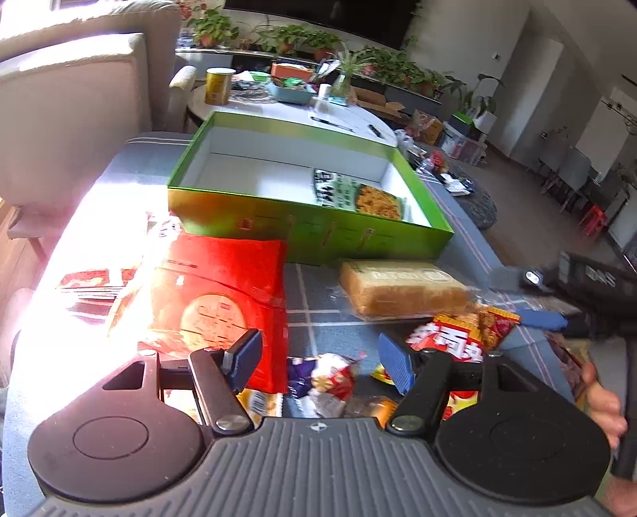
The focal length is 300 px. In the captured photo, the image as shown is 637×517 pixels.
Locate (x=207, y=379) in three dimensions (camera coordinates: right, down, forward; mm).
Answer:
(-33, 34, 81)

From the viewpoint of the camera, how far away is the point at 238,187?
34.9cm

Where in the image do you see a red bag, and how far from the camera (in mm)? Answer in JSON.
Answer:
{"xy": [223, 290], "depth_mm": 192}

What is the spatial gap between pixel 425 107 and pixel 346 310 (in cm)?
287.8

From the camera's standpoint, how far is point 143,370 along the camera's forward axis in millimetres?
83

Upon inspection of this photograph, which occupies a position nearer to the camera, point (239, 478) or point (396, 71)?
point (239, 478)

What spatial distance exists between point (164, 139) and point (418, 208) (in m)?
0.388

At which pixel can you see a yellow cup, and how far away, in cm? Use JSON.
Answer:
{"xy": [218, 86], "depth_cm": 76.1}

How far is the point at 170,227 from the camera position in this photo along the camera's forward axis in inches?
7.97

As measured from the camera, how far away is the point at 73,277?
0.178 meters

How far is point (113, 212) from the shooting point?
0.869ft

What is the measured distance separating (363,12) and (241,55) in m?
1.116

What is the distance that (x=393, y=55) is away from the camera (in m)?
2.168

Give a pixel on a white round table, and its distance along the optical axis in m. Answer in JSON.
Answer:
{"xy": [342, 119], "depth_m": 0.972}

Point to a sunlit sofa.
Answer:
(72, 119)

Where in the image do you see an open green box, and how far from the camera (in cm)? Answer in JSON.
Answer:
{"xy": [303, 235], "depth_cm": 26.2}

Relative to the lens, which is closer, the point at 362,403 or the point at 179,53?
the point at 362,403

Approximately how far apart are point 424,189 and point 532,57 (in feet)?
14.376

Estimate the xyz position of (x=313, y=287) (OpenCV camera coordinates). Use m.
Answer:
(-0.005, 0.019, 0.272)

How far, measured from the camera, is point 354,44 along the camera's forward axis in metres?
2.067

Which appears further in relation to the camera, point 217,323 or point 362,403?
point 362,403

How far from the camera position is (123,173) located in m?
0.312

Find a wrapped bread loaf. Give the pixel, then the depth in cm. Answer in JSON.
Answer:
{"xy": [402, 286], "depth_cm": 23.2}
